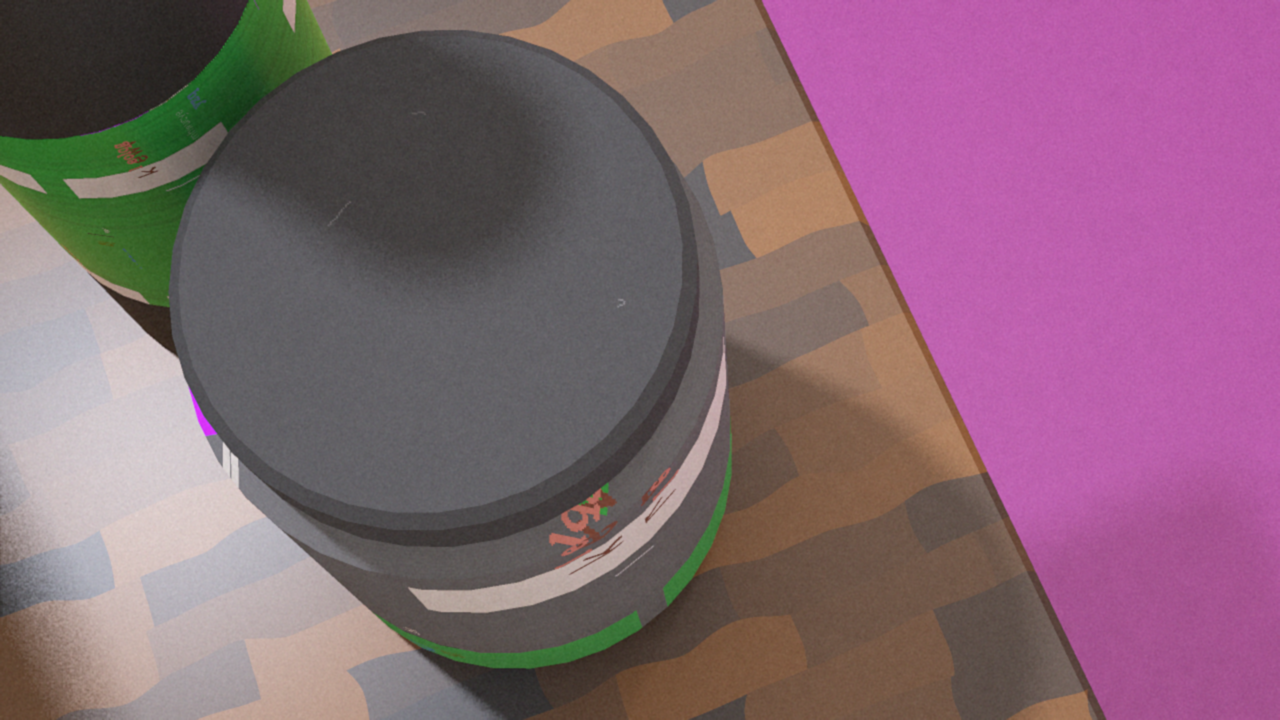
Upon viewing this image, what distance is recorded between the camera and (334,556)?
28.0 cm

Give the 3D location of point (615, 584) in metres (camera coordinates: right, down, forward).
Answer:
(-0.004, 0.037, 0.317)

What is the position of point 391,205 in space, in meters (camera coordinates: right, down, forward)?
(-0.035, -0.022, 0.275)

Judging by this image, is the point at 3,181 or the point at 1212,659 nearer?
the point at 3,181

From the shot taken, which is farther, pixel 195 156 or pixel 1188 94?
pixel 1188 94

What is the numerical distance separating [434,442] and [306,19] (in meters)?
0.09

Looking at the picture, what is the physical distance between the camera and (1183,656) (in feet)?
3.56

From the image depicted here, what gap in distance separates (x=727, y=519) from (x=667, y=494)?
0.08 metres

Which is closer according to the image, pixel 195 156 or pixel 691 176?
pixel 195 156

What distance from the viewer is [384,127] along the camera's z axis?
10.97 inches

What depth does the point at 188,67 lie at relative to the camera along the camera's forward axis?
0.28 meters

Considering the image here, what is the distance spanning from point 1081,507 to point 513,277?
89.1cm

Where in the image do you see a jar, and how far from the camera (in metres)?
(463, 342), 0.268 metres

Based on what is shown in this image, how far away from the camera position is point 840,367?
382 millimetres

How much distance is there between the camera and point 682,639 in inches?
14.47

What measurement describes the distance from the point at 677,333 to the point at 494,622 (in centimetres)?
7.1

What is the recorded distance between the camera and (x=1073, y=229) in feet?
3.82

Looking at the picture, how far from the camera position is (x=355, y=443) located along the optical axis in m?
0.27
